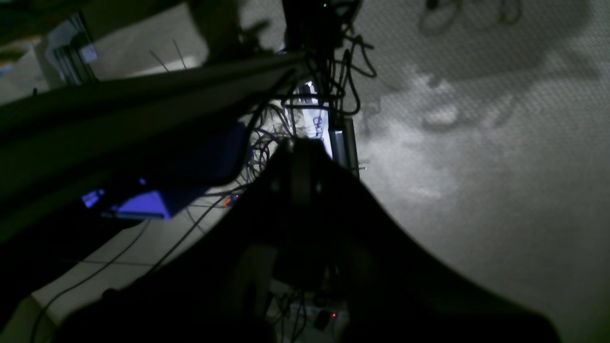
Q: What's the range from the camera to the spot at pixel (x=608, y=170)? Roughly is fine.
A: 20 inches
Q: Q: distance between the spot at pixel (x=537, y=174) and the spot at pixel (x=608, y=170)? Roughly is fine.
A: 5 inches
Q: Along the viewing direction, how far away is the spot at pixel (x=537, y=174)? Roughly is fine.
A: 21 inches
